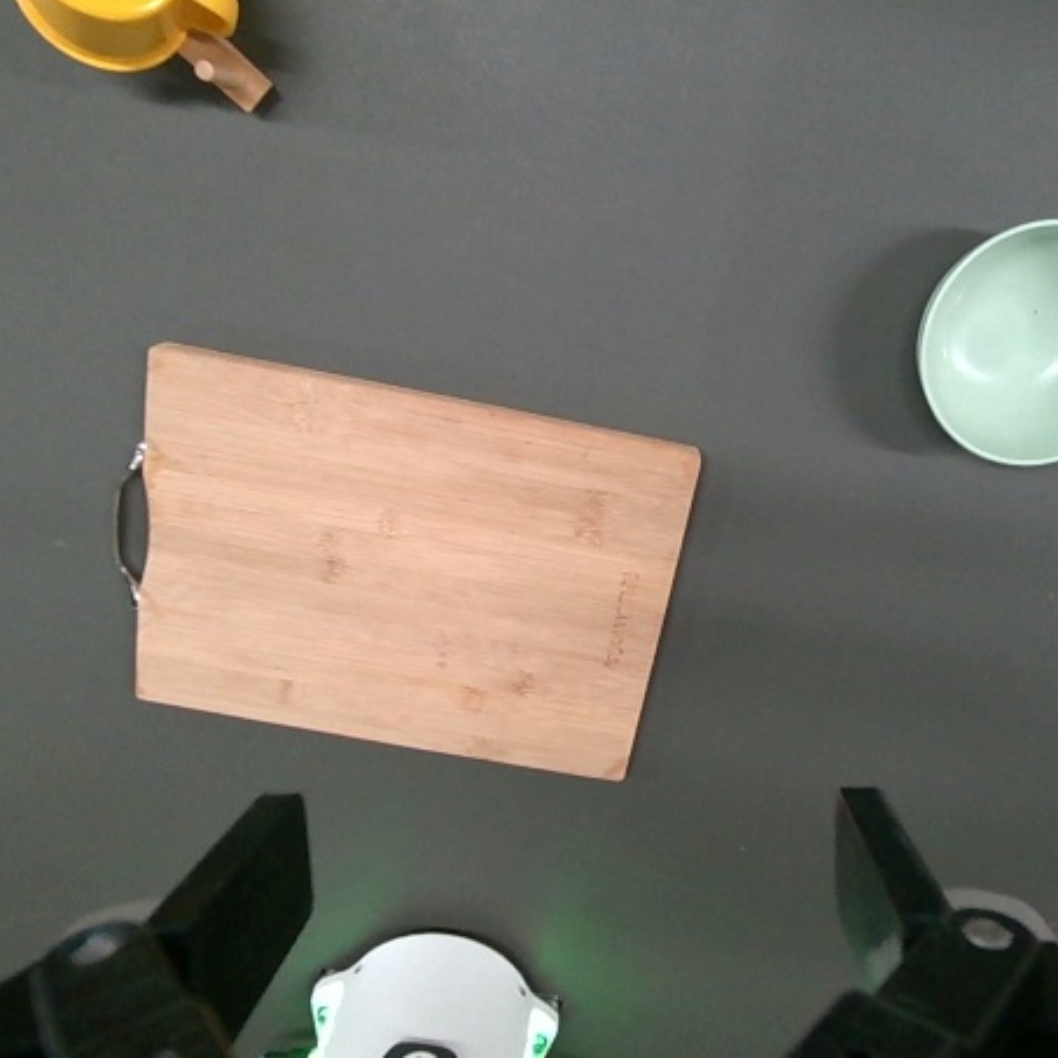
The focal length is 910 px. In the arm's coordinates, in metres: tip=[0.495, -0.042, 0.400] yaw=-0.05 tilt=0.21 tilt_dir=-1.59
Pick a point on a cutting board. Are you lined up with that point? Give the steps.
Cutting board: pixel (384, 566)
Spot straight below the gripper: (609, 416)
Offset right in the image: about -0.144 m
Offset up in the image: about -0.088 m
Image right, in the arm's axes = (cos(yaw), sin(yaw)) = (cos(-0.05), sin(-0.05)) = (0.999, -0.050)
Image up, in the arm's axes = (-sin(yaw), cos(yaw)) = (0.050, 0.999)
Move = offset right * image right + offset up * image up = -0.144 * (0.999, -0.050) + (-0.088) * (0.050, 0.999) = (-0.148, -0.081) m
Goal = tip + move = (0.495, -0.042) + (-0.148, -0.081) = (0.347, -0.123) m
Distance to move = sqrt((-0.148)^2 + (-0.081)^2) = 0.169 m
Lined up (within 0.02 m)? 0.169 >= 0.02, so no
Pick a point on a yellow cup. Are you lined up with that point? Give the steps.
Yellow cup: pixel (115, 1)
Spot straight below the gripper: (609, 416)
Offset right in the image: about -0.206 m
Offset up in the image: about 0.209 m
Image right, in the arm's axes = (cos(yaw), sin(yaw)) = (cos(-0.05), sin(-0.05)) = (0.999, -0.050)
Image up, in the arm's axes = (-sin(yaw), cos(yaw)) = (0.050, 0.999)
Move = offset right * image right + offset up * image up = -0.206 * (0.999, -0.050) + 0.209 * (0.050, 0.999) = (-0.195, 0.219) m
Goal = tip + move = (0.495, -0.042) + (-0.195, 0.219) = (0.300, 0.177) m
Distance to move = sqrt((-0.195)^2 + 0.219^2) = 0.293 m
Lined up (within 0.02 m)? 0.293 >= 0.02, so no
